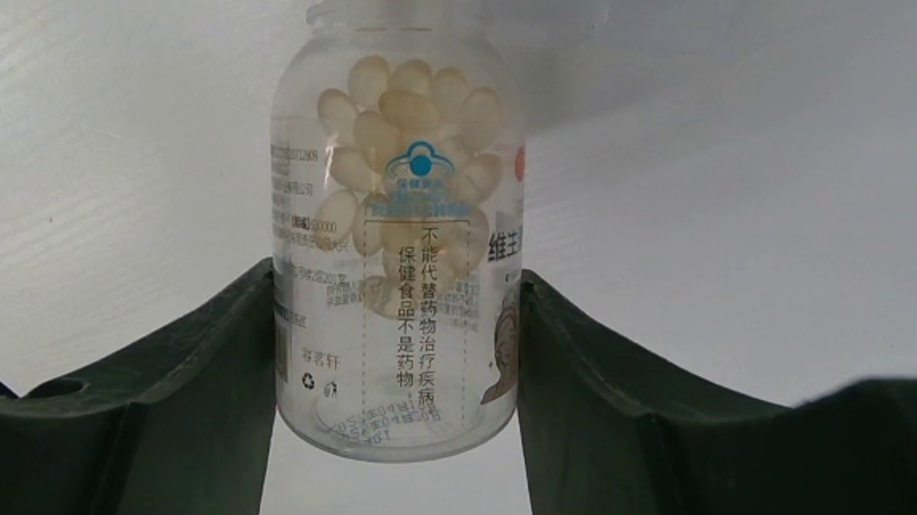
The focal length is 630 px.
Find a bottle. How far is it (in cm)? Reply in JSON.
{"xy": [397, 131], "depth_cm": 10.5}
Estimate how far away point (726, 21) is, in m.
0.157
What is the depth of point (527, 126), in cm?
17.8
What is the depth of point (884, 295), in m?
0.206
